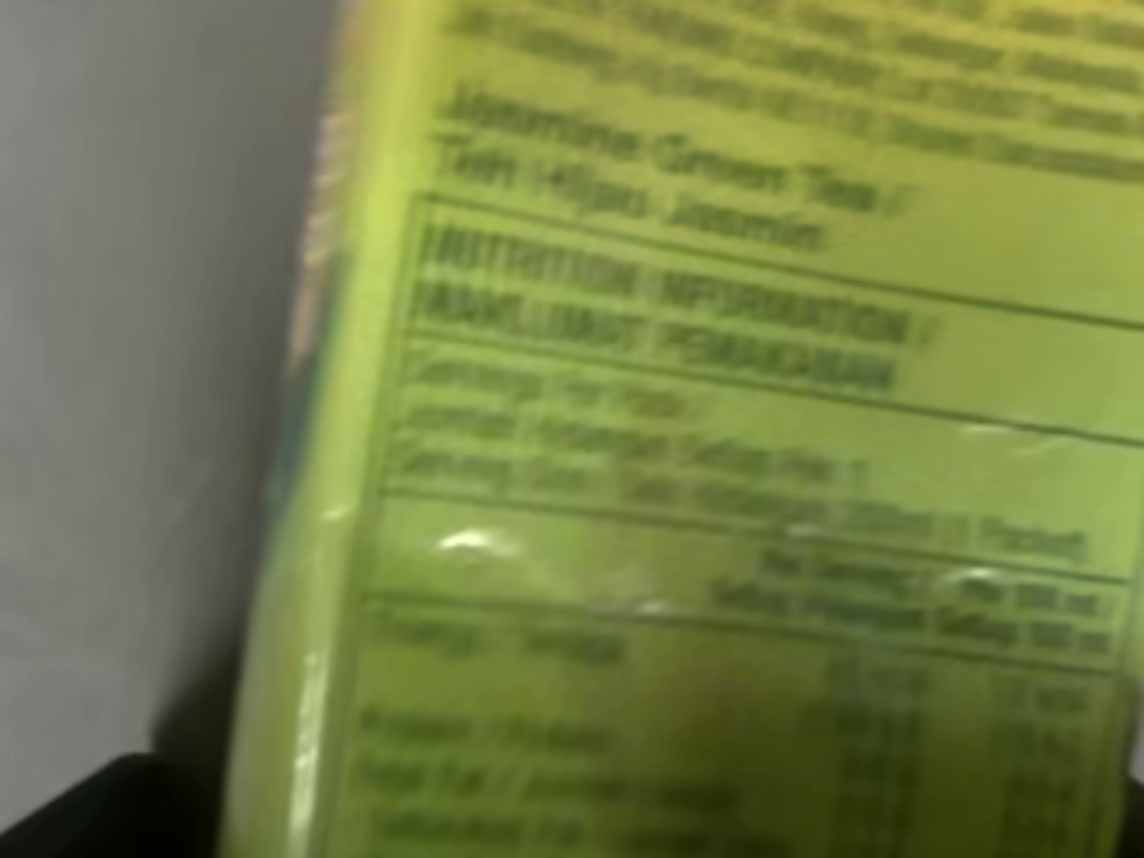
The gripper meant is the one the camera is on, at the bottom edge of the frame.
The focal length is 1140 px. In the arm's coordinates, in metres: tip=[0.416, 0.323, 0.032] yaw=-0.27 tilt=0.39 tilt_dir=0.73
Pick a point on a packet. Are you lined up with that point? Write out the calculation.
Packet: pixel (760, 414)
Where the gripper would land: (579, 819)
Gap right in the picture ~ 0.003 m
Gap up in the picture ~ 0.037 m
Picture right, in the arm's axes = (cos(yaw), sin(yaw)) = (cos(-0.27), sin(-0.27)) = (0.964, -0.267)
Picture up, in the arm's axes = (-sin(yaw), cos(yaw)) = (0.267, 0.964)
Move = gap right * picture right + gap up * picture up = 0.003 * (0.964, -0.267) + 0.037 * (0.267, 0.964) = (0.013, 0.035) m
Target = tip + move = (0.416, 0.323) + (0.013, 0.035) = (0.429, 0.358) m
Distance to move = sqrt(0.013**2 + 0.035**2) = 0.037 m
Lined up (within 0.02 m)? 0.037 >= 0.02, so no
